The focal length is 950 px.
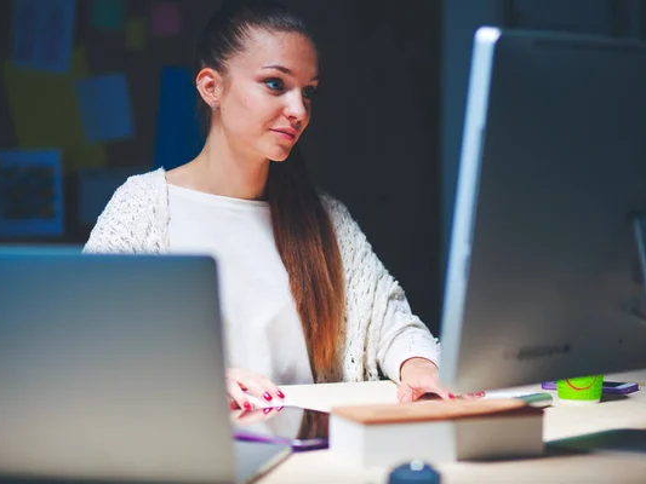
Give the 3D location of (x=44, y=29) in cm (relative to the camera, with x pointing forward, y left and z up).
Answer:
(283, 84, 64)

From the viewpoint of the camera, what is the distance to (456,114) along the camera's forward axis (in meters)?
3.14

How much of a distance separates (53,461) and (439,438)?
0.39 m

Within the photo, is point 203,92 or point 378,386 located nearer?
point 378,386

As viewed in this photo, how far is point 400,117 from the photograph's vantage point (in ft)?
10.3

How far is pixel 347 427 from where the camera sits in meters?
1.01

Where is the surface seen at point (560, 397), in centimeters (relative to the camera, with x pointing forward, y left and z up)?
(141, -35, -23)

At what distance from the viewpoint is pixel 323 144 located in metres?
3.03

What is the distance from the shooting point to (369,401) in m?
1.42

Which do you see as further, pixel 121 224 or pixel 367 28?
pixel 367 28

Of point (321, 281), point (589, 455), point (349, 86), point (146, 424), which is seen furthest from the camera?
point (349, 86)

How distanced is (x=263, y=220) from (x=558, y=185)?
1029 millimetres

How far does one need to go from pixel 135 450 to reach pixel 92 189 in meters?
2.14

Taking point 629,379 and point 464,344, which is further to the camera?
point 629,379

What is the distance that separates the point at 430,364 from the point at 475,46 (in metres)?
0.76

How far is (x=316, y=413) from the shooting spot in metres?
1.25

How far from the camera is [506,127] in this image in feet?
3.03

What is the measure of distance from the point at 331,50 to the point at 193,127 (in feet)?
2.86

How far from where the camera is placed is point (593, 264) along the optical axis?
3.33 feet

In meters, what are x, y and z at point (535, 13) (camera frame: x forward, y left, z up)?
(2.99, -0.67, 0.72)

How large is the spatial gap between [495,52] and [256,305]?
3.35ft

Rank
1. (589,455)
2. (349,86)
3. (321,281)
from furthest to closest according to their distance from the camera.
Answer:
(349,86) > (321,281) > (589,455)

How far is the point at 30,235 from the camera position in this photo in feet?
9.45
